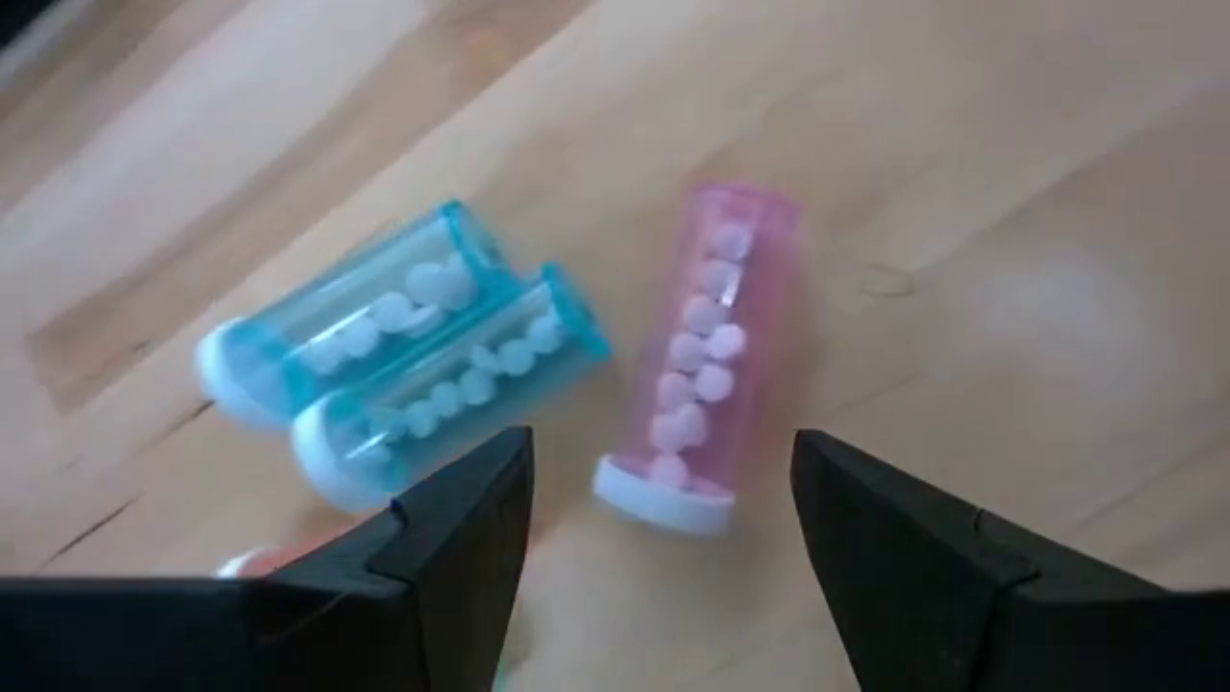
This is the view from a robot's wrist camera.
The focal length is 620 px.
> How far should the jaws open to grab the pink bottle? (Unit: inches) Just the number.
1.0
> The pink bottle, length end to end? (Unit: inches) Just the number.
2.8
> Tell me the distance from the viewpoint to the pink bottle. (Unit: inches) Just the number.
4.8
